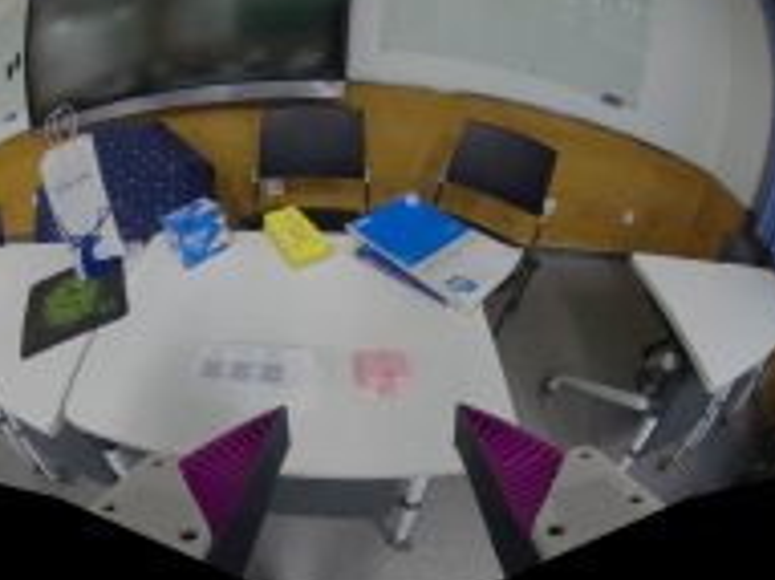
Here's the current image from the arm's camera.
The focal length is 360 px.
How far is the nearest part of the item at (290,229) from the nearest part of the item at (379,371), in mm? ~233mm
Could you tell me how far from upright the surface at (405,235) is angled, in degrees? ~86 degrees
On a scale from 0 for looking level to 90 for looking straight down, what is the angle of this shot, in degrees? ~43 degrees
